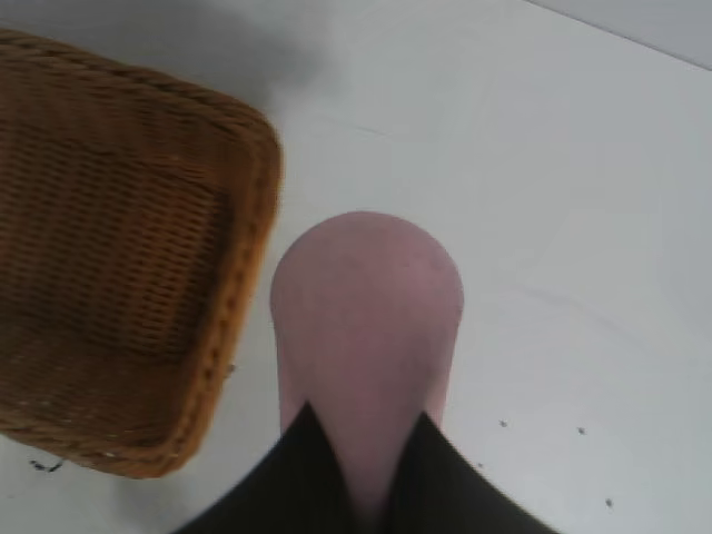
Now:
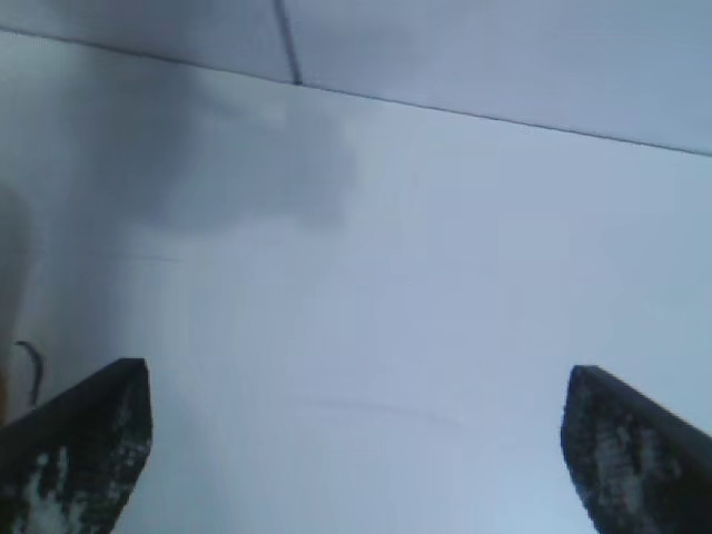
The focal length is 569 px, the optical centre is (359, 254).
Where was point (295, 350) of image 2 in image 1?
[500, 242]
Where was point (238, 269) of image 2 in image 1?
[464, 162]
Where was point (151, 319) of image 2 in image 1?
[383, 188]
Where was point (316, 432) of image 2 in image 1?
[505, 313]
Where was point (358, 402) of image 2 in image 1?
[546, 296]
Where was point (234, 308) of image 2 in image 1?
[454, 194]
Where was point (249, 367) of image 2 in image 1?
[459, 247]
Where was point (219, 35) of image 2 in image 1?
out of view
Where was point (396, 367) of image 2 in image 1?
[585, 275]
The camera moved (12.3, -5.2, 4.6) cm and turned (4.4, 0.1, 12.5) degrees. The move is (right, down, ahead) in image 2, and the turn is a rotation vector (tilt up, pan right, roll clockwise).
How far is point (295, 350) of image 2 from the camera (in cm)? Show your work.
Same point in image 1: (500, 242)
Lens distortion: small
With the camera's turn undone = (500, 242) rotated by (-4.4, -0.1, -12.5) degrees = (498, 255)
Disparity in x = 498 - 295 = 203 px
Pixels from centre = 498 - 359 = 139 px
Depth = (focal length × move right - pixels from centre × move ahead) / disparity = (569 × 12.3 - 139 × 4.6) / 203 = (6998.7 - 639.4) / 203 = 6359.3 / 203 = 31.3 cm
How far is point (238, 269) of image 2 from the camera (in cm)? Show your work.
Same point in image 1: (464, 162)
Lens distortion: small
With the camera's turn undone = (464, 162) rotated by (-4.4, -0.1, -12.5) degrees = (444, 186)
Disparity in x = 444 - 238 = 206 px
Pixels from centre = 444 - 359 = 85 px
Depth = (focal length × move right - pixels from centre × move ahead) / disparity = (569 × 12.3 - 85 × 4.6) / 206 = (6998.7 - 391) / 206 = 6607.7 / 206 = 32.1 cm
